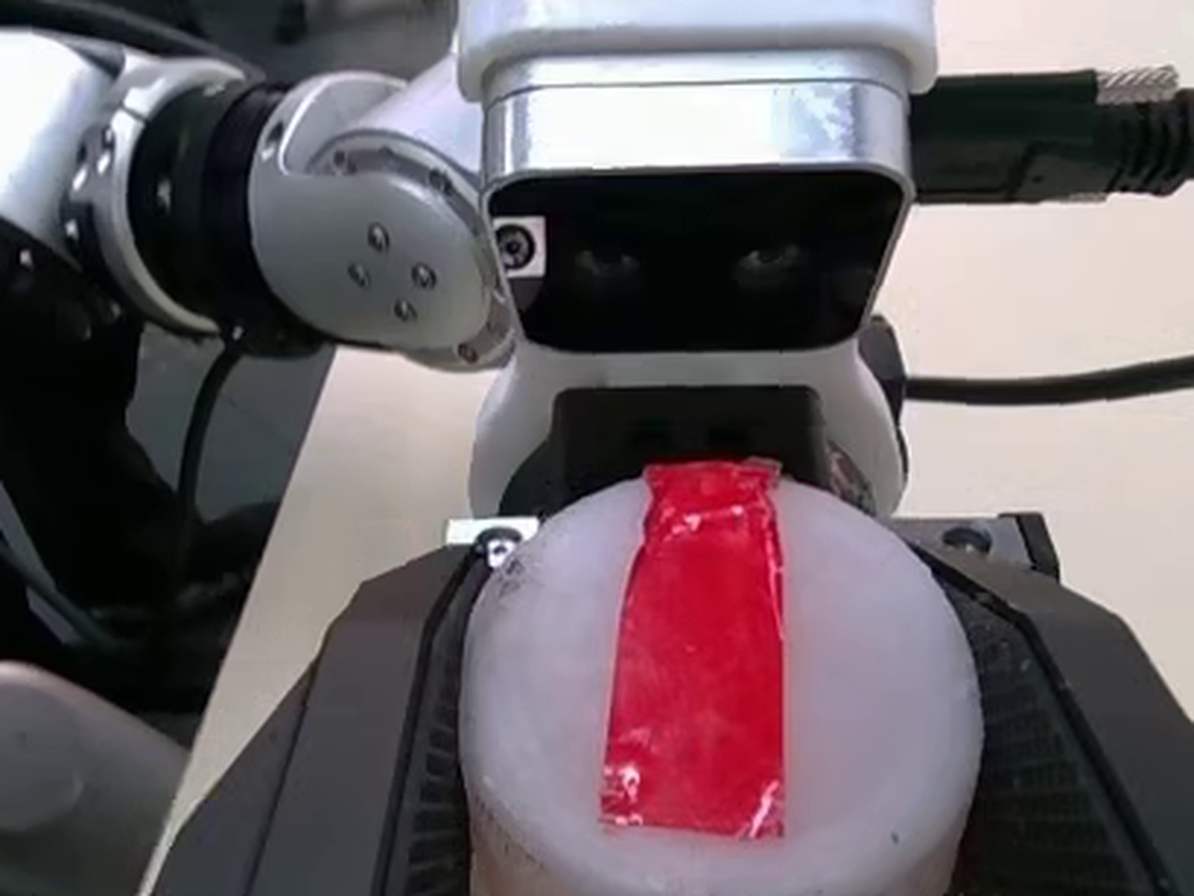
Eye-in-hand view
estimated width of the red stripe label (centimeters): 1.1
the red stripe label depth (centimeters): 7.3
